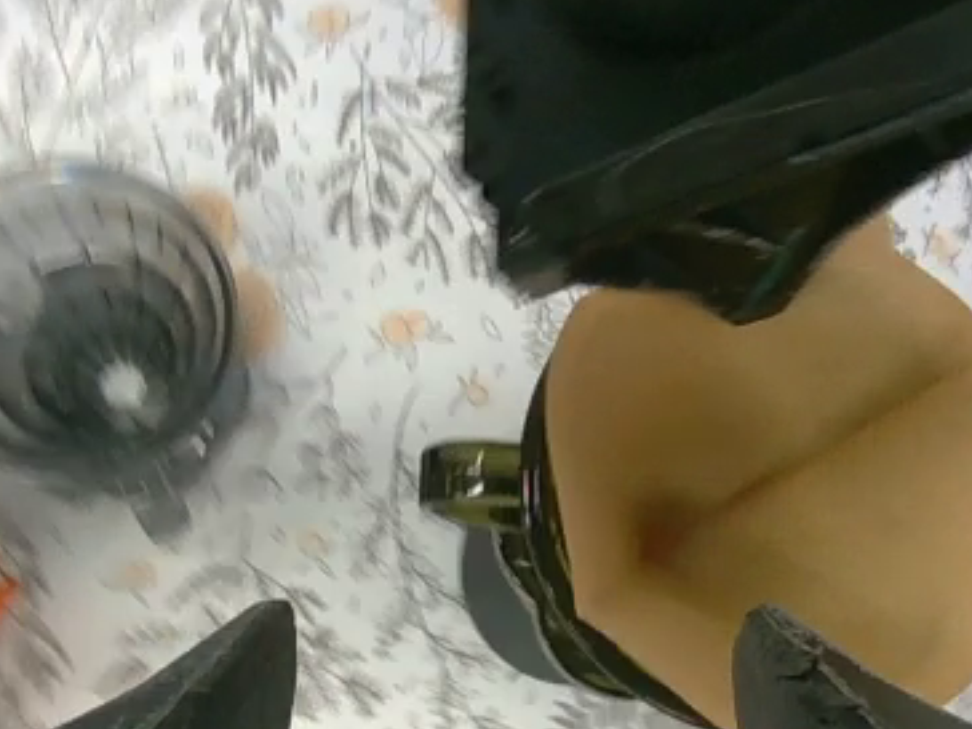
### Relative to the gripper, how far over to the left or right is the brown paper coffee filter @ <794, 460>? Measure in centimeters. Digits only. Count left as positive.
-6.8

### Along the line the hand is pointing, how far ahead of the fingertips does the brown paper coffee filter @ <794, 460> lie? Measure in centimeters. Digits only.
8.8

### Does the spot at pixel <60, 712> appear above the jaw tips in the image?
no

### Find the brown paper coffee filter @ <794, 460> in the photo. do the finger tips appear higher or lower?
lower

